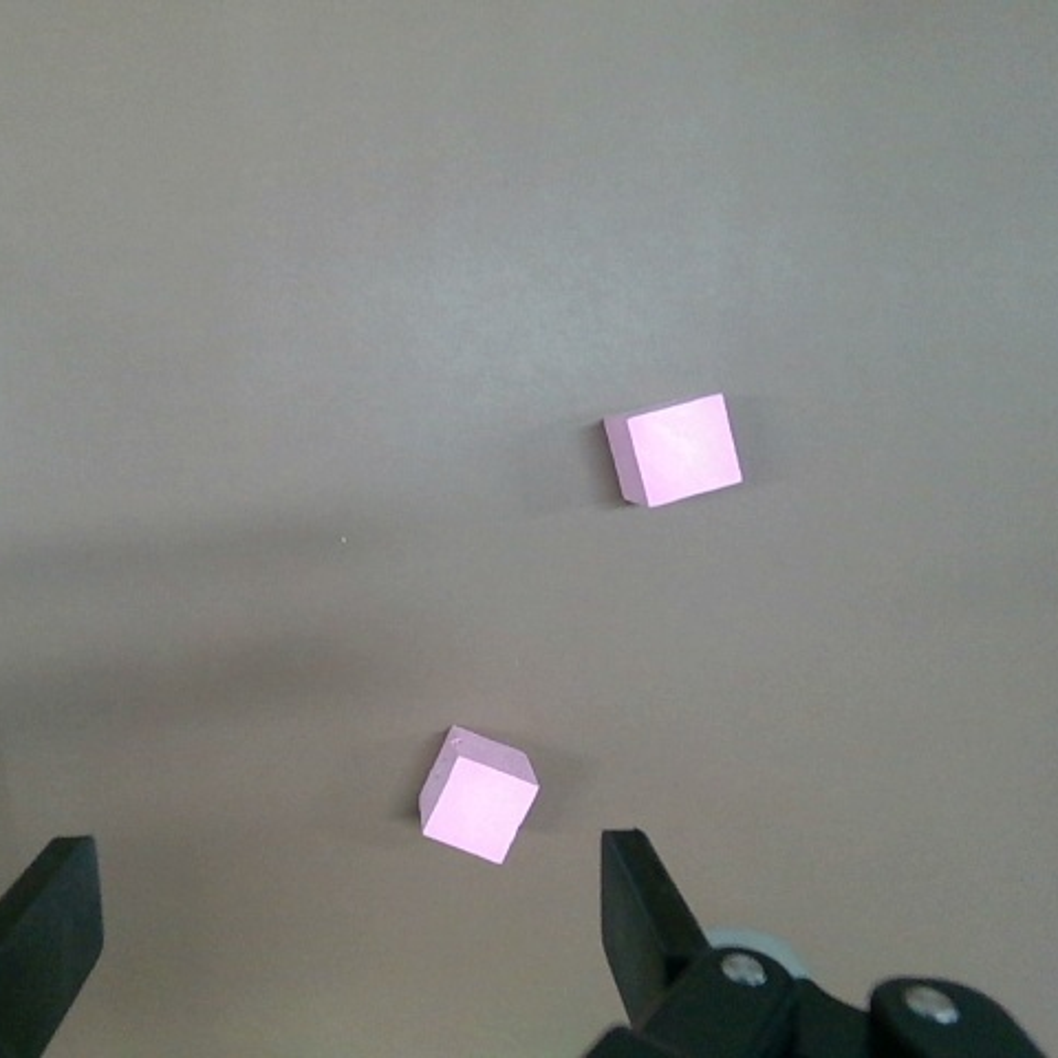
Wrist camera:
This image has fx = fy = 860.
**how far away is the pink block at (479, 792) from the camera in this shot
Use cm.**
56.9 centimetres

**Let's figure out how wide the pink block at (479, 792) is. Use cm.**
7.1 centimetres

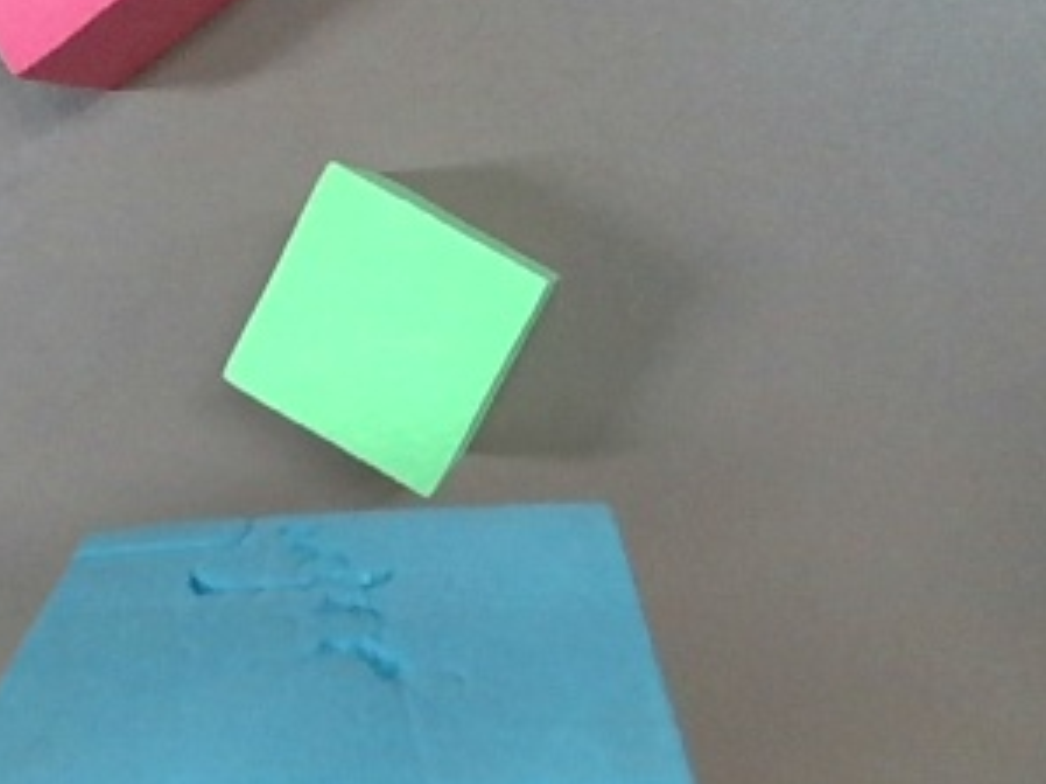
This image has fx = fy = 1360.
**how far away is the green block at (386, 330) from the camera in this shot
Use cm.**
32.7 centimetres

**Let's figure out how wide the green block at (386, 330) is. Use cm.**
6.0 centimetres

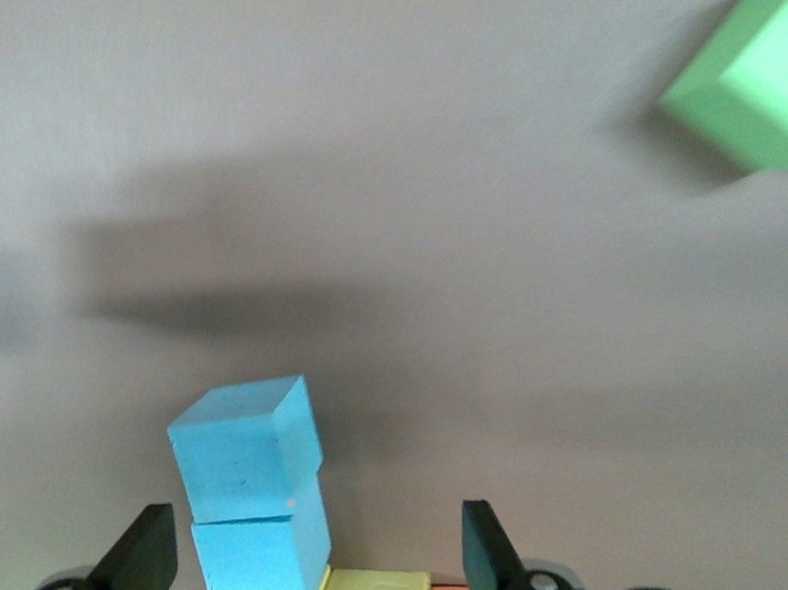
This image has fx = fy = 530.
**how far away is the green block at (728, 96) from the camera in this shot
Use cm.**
21.0 centimetres

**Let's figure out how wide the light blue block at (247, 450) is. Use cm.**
8.1 centimetres

